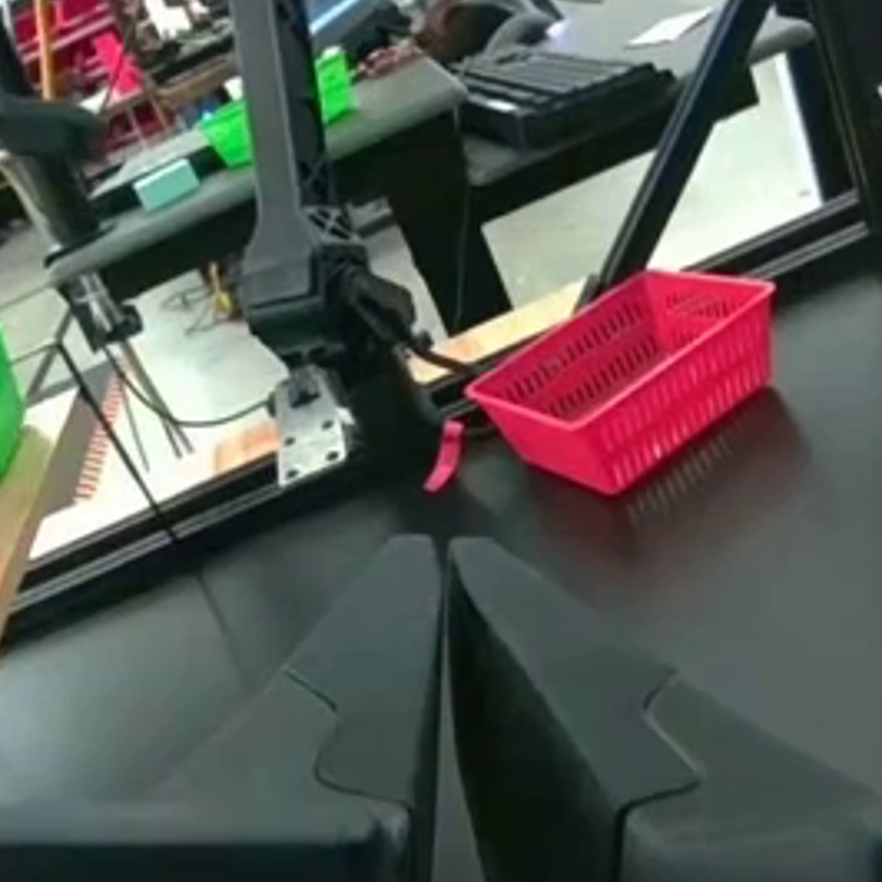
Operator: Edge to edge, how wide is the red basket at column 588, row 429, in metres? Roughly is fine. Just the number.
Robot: 0.17
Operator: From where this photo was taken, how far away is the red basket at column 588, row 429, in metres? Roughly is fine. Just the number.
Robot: 0.56
